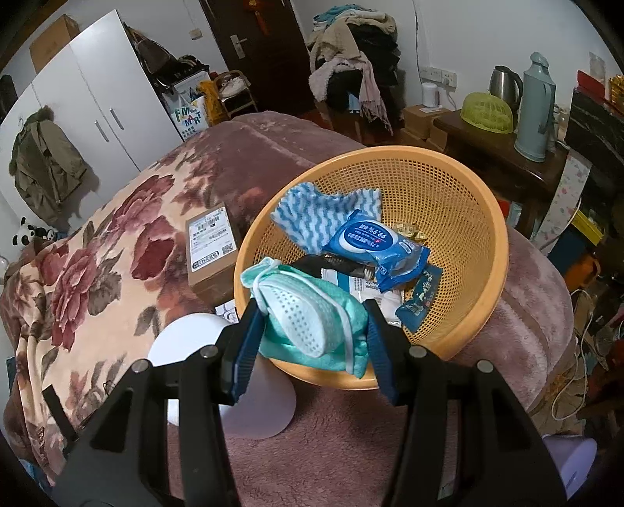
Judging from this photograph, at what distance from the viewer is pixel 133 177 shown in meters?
1.361

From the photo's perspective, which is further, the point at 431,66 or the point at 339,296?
the point at 431,66

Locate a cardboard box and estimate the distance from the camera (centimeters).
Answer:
(213, 250), 33.2 centimeters

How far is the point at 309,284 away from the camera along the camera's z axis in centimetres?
11.7

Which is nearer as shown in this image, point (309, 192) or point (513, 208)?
point (309, 192)

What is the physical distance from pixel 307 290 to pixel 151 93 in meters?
1.796

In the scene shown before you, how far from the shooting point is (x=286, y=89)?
2.030m

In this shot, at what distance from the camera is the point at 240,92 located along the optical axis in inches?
55.28

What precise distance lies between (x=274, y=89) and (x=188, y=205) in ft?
6.642

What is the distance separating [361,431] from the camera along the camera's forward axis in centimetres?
18.1

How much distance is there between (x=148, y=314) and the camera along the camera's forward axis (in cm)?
37.5

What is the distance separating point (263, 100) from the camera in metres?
1.990

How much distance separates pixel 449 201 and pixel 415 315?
0.133 metres

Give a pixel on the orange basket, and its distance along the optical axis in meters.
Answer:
[487, 219], 0.167 meters

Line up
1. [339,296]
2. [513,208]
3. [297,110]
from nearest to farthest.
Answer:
[339,296] → [513,208] → [297,110]

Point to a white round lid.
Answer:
(258, 410)

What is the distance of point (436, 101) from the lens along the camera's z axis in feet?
3.593

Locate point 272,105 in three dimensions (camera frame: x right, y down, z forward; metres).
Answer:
(-0.355, -1.415, 2.067)

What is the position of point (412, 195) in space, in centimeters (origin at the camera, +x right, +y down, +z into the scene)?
(13.6, -7.0, 28.9)

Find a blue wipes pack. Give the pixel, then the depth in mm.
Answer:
(374, 246), 243 mm

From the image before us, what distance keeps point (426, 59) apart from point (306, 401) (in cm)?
165.8

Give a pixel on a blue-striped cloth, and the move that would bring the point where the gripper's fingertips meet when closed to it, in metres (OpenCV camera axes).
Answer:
(312, 219), offset (0.005, -0.074, 0.184)
